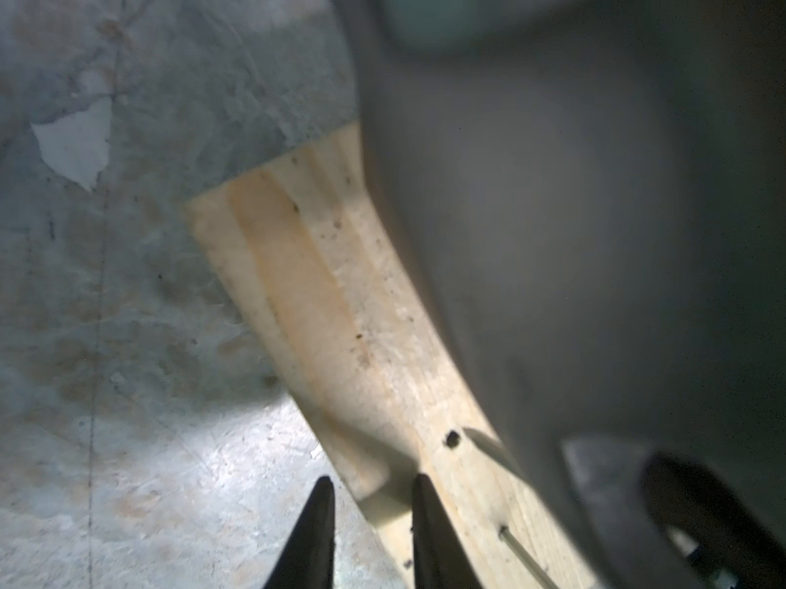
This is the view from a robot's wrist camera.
Figure out the distance from the fingertips to the wooden block at pixel <321, 234>. A rough figure will do.
Answer: About 0.07 m
